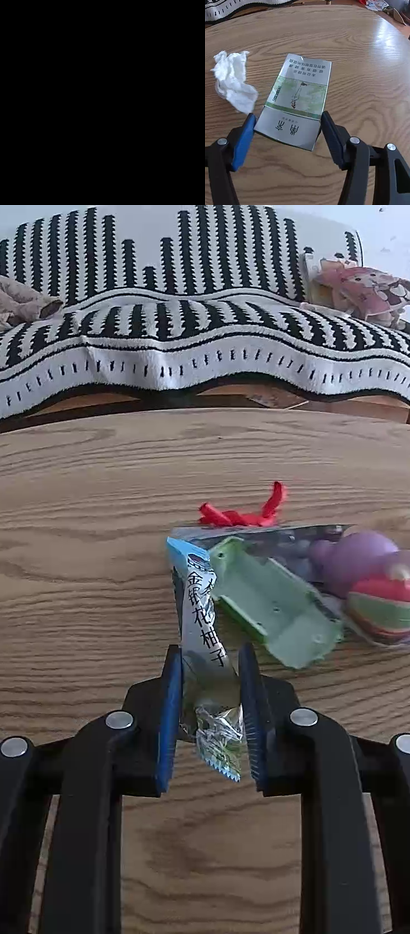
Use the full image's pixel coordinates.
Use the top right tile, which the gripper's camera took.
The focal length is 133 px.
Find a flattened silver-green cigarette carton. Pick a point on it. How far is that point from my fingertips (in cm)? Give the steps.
Where the fingertips would meet: pixel (289, 119), depth: about 12.9 cm
Flattened silver-green cigarette carton: pixel (298, 101), depth: about 12.4 cm
Ahead = object depth - fingertip depth = 12.4 - 12.9 = -0.5 cm
Right of the fingertips: about 0.9 cm
Down from the fingertips: about -1.9 cm
Distance = sqrt(ahead^2 + right^2 + down^2) = sqrt((-0.5)^2 + 0.9^2 + (-1.9)^2) = 2.2 cm
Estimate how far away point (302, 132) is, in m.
0.11
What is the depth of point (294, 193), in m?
0.11
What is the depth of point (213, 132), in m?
0.16
